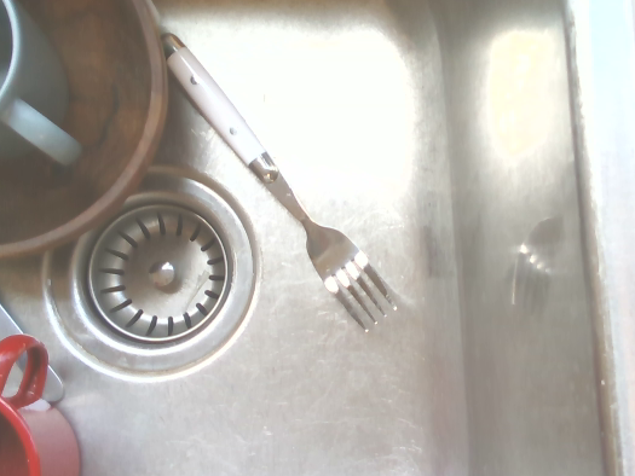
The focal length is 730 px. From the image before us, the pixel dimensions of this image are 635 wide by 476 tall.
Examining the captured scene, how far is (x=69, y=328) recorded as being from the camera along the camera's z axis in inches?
16.57

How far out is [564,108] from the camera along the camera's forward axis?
0.797 feet

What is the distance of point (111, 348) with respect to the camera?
1.376 ft

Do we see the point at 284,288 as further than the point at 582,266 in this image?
Yes

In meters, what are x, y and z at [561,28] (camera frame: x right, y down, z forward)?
(0.080, -0.069, 0.241)

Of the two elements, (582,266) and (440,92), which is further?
(440,92)

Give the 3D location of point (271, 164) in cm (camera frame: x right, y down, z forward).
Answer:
(-2.6, -4.2, 42.1)

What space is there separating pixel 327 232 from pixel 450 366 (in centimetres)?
10.3

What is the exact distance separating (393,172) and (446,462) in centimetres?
16.6

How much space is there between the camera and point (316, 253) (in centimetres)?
42.0

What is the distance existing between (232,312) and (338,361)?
6.6 centimetres

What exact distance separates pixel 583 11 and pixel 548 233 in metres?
0.077

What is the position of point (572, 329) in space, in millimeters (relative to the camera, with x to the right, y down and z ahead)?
(85, 31, 244)

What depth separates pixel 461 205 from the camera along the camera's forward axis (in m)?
0.393

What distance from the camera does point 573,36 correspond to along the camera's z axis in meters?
0.232

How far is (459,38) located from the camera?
37.7 cm

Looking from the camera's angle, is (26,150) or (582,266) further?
(26,150)

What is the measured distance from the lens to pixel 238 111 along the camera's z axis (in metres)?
0.424

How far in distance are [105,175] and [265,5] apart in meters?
0.133

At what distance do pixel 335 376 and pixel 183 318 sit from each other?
0.310ft

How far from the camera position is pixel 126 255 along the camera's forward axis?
1.413ft
